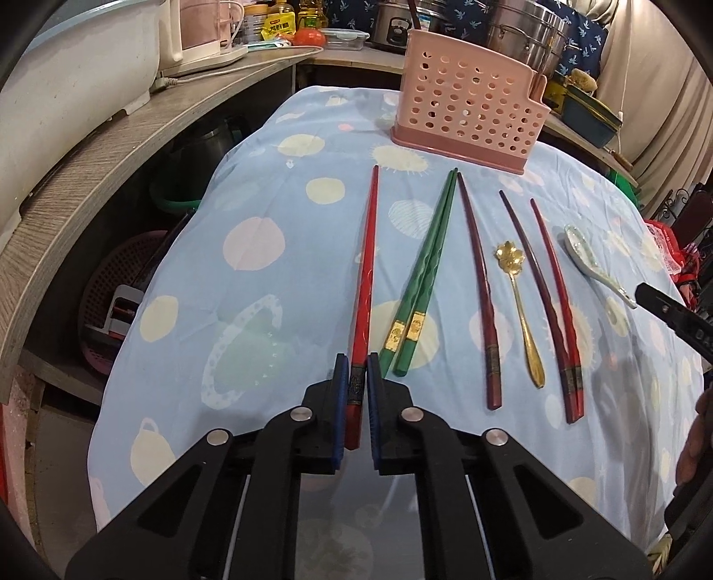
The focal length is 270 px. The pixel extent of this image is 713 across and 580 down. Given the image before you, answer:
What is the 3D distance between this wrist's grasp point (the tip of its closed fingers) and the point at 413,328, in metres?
0.044

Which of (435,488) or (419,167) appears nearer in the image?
(435,488)

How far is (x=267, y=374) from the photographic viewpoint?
0.133m

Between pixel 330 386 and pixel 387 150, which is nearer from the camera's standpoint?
pixel 330 386

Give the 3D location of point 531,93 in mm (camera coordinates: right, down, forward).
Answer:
(228, -257, 234)

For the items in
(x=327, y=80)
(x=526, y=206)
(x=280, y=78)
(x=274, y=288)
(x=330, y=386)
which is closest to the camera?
(x=330, y=386)

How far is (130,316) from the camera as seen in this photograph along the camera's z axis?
1.183 ft

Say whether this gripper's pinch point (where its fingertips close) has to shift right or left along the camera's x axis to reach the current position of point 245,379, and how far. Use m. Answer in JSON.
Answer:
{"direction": "left", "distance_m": 0.058}

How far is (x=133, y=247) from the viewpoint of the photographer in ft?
1.322

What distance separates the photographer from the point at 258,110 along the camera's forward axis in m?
0.553

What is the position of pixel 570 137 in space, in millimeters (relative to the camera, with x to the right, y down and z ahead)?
(586, -418, 492)

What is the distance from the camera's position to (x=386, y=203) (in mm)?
219

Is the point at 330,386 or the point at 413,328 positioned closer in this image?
the point at 330,386

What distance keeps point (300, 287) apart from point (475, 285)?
12.0 centimetres

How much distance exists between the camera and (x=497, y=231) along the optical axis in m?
0.220

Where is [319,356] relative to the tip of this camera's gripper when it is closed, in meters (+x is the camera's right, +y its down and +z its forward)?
(-0.020, 0.001, 0.012)

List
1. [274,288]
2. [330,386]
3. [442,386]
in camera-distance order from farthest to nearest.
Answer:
[274,288], [442,386], [330,386]

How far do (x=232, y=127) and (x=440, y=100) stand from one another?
47.6 centimetres

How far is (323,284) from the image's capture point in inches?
6.65

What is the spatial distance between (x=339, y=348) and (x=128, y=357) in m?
0.136

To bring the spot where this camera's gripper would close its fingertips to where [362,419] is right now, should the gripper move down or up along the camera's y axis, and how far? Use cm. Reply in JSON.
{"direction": "down", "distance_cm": 2.5}

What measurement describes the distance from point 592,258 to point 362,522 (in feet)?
1.049

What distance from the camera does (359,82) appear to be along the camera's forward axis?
574mm

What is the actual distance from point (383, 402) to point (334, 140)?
281 millimetres

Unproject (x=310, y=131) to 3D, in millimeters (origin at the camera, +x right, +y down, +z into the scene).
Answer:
(-55, -187, 284)

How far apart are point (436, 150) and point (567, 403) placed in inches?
11.45

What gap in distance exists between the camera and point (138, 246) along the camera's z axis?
1.338 ft
